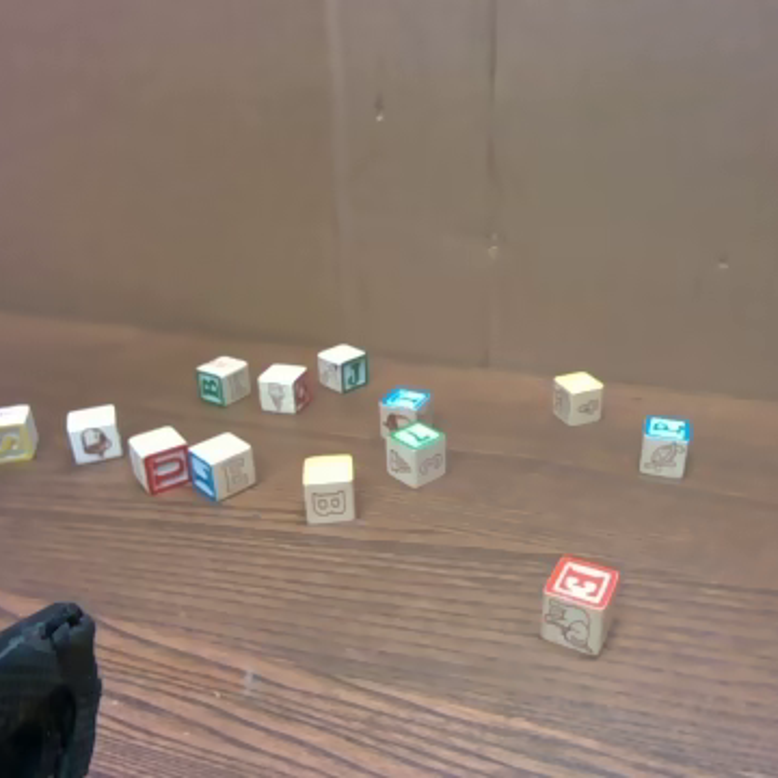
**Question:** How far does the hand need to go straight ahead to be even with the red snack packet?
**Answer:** Not in view.

